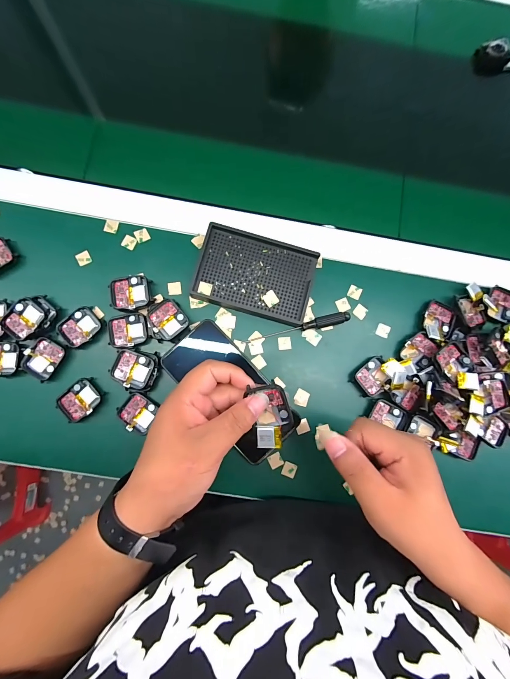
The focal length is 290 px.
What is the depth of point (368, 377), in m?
0.341
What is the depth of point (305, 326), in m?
0.340
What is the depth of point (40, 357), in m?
0.324
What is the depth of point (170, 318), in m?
0.329
